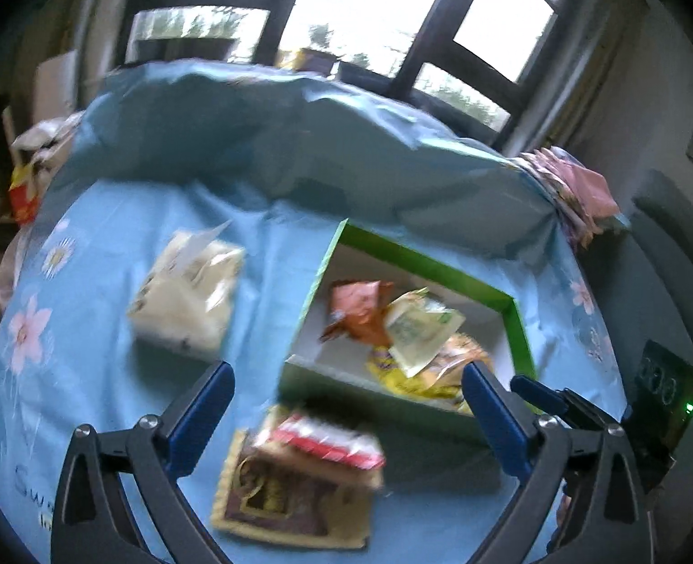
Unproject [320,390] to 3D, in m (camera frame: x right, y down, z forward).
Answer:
(-0.020, 0.084, 0.204)

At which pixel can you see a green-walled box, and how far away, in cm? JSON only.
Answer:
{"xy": [418, 256], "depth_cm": 34.0}

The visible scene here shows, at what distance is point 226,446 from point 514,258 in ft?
2.18

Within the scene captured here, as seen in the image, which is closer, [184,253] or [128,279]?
[184,253]

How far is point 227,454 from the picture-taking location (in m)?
0.17

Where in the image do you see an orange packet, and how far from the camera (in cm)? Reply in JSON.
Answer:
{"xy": [359, 306], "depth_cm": 27.7}

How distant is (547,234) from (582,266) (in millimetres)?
185

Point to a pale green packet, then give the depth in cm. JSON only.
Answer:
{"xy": [423, 333], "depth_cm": 27.7}

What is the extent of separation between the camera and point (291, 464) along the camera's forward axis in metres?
0.16

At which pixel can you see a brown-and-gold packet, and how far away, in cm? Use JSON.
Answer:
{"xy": [282, 496], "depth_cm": 15.5}

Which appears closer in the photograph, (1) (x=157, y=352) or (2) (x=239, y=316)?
(1) (x=157, y=352)

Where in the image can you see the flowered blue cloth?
[102,396]

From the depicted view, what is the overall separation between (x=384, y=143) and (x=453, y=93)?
97.3 centimetres

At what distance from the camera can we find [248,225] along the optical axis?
347 millimetres

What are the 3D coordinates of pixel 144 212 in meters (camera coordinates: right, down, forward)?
(-0.289, -0.100, 0.309)

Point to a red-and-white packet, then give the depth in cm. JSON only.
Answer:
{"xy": [323, 441], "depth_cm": 15.7}

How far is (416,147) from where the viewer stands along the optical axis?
473 millimetres

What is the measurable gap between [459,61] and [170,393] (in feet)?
4.65

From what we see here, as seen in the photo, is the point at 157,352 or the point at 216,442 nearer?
the point at 216,442

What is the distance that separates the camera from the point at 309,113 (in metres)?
0.41

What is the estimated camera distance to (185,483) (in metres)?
0.14

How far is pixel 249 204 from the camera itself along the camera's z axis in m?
0.39

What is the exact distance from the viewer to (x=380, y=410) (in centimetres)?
21.1
